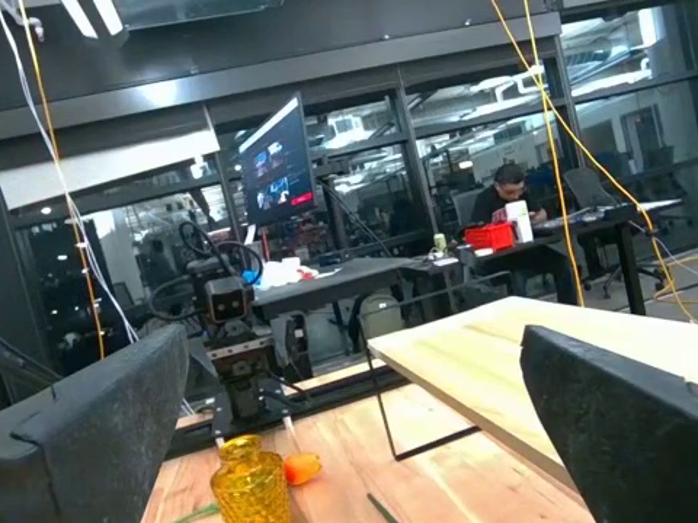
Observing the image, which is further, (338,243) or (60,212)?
(60,212)

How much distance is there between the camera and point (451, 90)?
4.004m

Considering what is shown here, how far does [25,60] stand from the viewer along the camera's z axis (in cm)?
310.2

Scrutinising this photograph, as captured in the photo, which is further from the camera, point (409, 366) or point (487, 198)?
point (487, 198)

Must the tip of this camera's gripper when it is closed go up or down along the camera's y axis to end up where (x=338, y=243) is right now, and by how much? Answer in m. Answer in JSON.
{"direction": "up", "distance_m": 0.087}

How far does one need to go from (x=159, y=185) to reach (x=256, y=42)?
1.311m

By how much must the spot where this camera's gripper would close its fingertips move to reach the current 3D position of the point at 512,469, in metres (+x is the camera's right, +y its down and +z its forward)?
(0.163, 0.195, 0.381)

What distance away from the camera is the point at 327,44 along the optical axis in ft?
11.767

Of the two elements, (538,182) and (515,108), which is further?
(515,108)

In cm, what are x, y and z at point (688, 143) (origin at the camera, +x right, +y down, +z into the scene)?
(323.2, -113.4, 469.0)

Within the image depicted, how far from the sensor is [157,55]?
130.00 inches

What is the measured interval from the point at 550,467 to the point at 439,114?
4031 millimetres

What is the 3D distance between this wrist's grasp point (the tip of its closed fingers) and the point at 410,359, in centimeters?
35.6

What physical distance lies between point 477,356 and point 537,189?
3389 mm

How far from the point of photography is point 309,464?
0.555 metres

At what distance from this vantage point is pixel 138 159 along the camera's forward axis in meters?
3.408

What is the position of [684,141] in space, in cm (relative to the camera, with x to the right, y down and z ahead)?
(318.8, -114.7, 468.3)

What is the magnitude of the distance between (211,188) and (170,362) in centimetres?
379.4

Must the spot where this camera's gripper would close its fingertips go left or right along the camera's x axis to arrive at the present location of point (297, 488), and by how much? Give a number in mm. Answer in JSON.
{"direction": "left", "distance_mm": 64}

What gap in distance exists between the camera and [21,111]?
10.183 feet

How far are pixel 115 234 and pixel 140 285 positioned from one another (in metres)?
0.438

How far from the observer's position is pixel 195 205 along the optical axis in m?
3.670

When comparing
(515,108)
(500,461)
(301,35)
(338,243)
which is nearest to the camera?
(500,461)

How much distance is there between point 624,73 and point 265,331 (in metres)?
5.084

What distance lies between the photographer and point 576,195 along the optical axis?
3.642 meters

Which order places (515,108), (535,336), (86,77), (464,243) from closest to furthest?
(535,336) < (464,243) < (86,77) < (515,108)

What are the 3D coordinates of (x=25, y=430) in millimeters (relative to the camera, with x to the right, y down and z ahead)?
(-42, 22, 58)
